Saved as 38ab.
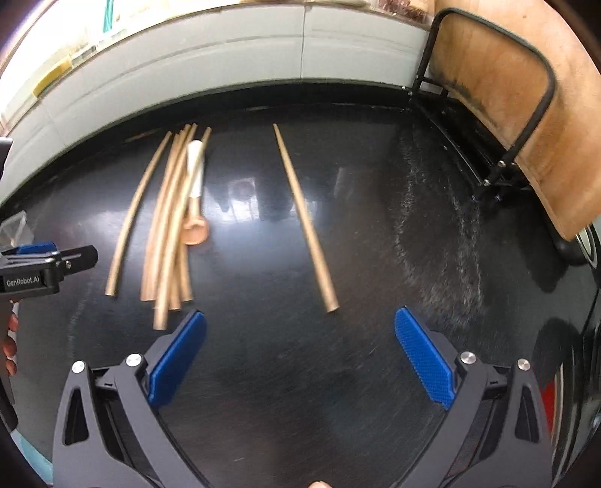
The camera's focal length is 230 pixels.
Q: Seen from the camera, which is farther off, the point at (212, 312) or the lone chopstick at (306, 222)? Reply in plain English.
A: Out of the point at (212, 312) and the lone chopstick at (306, 222), the one further from the camera is the lone chopstick at (306, 222).
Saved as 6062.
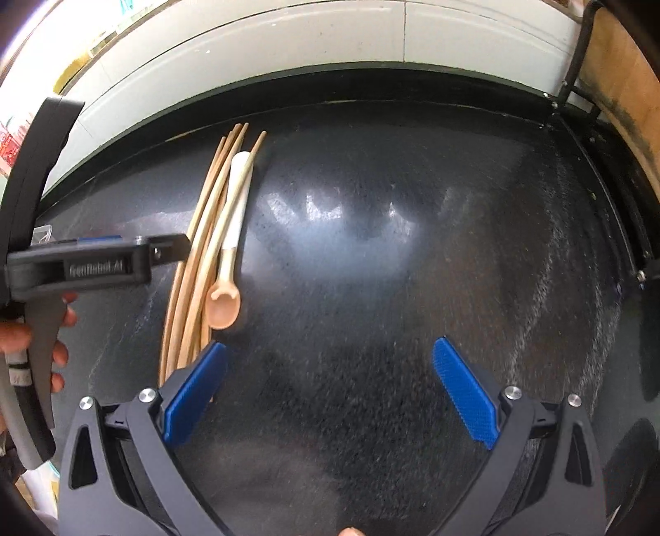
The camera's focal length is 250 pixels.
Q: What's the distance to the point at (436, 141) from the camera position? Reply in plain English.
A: In this image, the depth of the point at (436, 141) is roughly 23.1 cm.
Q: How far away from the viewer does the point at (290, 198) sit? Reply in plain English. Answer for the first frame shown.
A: The estimated depth of the point at (290, 198) from the camera is 27.1 cm.
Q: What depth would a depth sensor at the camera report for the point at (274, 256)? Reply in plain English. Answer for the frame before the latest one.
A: The range from the camera to the point at (274, 256) is 23.9 cm.
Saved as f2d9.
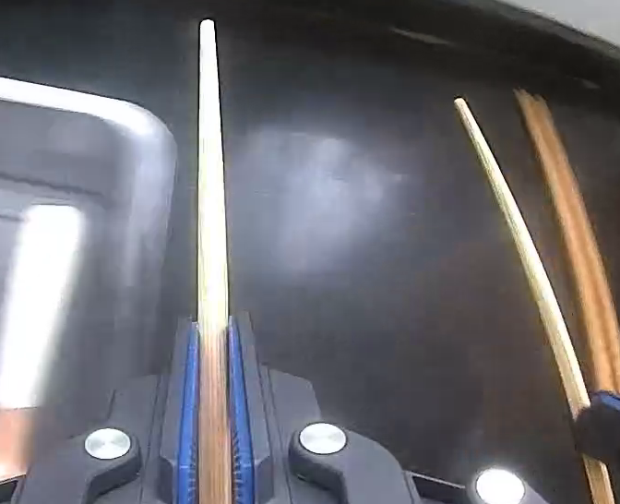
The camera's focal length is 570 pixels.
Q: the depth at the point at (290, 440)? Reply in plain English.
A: Measured from the camera, the point at (290, 440) is 8.3 cm away.
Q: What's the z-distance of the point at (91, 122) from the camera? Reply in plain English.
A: The range from the camera to the point at (91, 122) is 24.5 cm.
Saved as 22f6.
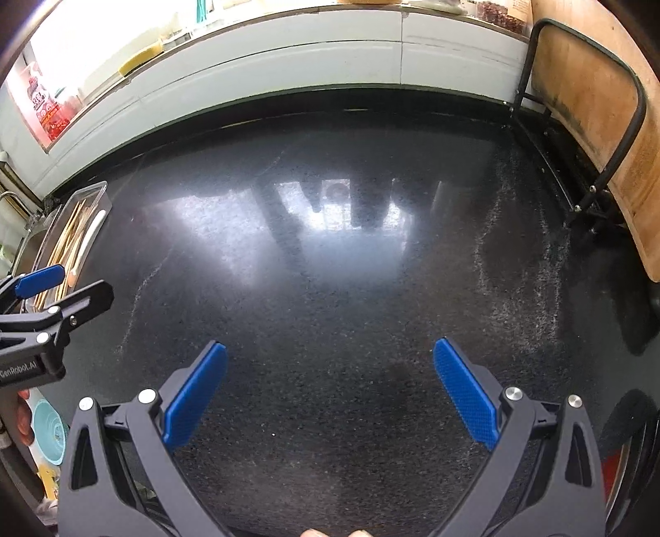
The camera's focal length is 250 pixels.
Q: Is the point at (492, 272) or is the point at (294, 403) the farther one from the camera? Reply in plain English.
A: Of the point at (492, 272) and the point at (294, 403), the camera is farther from the point at (492, 272).
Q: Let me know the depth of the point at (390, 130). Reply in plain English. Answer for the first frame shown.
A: The photo places the point at (390, 130) at a depth of 35.2 cm.
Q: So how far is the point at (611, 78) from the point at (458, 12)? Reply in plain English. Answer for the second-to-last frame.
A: The point at (611, 78) and the point at (458, 12) are 21.4 cm apart.
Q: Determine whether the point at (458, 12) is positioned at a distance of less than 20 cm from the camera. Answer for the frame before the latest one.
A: nope
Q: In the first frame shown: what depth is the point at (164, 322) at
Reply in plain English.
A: Measured from the camera, the point at (164, 322) is 19.7 cm away.
